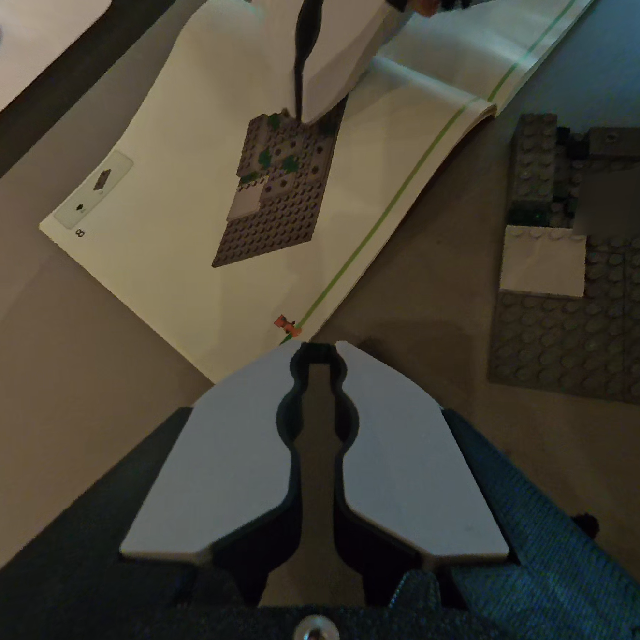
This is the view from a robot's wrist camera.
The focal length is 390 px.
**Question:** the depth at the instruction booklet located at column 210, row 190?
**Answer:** About 22.4 centimetres.

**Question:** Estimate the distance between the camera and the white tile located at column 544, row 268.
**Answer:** About 17.0 centimetres.

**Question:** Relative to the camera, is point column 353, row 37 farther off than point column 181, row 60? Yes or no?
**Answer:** No.

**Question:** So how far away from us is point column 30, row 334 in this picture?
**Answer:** About 20.8 centimetres.

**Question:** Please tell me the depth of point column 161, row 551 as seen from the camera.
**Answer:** About 5.8 centimetres.

